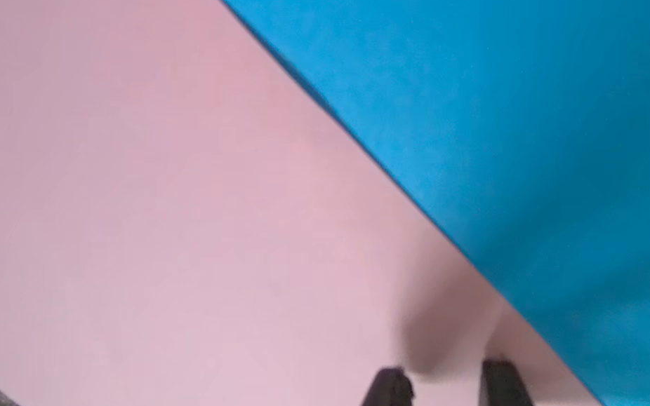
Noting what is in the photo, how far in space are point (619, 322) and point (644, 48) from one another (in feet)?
0.149

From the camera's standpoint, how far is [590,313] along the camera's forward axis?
0.248 ft

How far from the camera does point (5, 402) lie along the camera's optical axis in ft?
0.717

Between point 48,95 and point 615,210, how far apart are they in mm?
101

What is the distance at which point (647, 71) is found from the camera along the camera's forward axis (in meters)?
0.051

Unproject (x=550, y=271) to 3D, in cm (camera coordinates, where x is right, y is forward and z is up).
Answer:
(3.8, 7.5, -1.1)

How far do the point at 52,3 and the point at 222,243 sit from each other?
49 mm

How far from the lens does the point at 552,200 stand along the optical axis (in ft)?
0.221

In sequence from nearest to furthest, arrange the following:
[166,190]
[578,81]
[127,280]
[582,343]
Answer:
[578,81] → [582,343] → [166,190] → [127,280]

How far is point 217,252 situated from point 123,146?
0.026 meters

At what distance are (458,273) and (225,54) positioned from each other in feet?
0.169

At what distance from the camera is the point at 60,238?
0.127m

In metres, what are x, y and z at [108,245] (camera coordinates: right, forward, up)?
(-0.045, 0.121, -0.007)

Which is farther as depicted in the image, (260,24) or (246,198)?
(246,198)

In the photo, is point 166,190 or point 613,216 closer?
point 613,216

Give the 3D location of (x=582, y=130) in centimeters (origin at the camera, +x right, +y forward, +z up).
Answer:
(3.6, 5.9, 0.9)

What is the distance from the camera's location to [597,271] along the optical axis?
0.232ft

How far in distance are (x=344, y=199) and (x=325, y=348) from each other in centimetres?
4.0

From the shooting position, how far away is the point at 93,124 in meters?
0.100

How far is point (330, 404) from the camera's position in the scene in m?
0.124

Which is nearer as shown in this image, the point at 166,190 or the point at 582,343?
the point at 582,343

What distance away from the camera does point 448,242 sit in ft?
0.263

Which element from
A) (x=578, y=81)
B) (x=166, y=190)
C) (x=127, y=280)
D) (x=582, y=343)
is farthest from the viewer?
(x=127, y=280)
